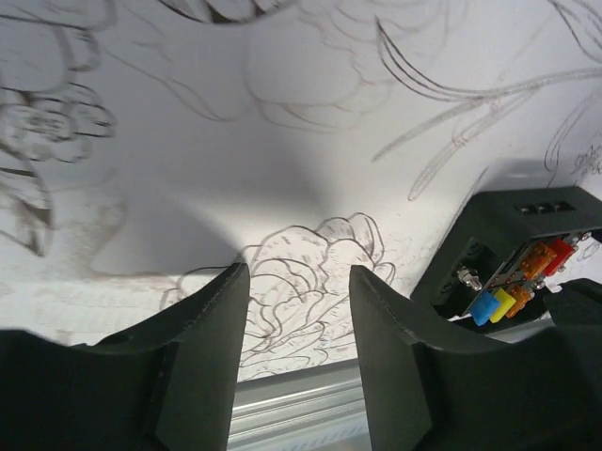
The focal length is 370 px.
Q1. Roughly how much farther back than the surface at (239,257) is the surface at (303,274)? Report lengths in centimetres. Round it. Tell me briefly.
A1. Just about 2 cm.

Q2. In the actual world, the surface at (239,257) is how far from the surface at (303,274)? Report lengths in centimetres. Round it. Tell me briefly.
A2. Around 4 cm, point to point.

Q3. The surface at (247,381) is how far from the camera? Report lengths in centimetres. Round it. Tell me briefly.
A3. Approximately 23 cm.

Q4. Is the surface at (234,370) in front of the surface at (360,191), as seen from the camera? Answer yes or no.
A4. Yes.

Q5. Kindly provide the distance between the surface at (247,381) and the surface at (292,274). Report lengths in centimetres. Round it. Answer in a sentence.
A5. It's about 10 cm.

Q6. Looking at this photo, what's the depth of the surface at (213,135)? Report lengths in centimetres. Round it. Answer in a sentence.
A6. The depth is 11 cm.

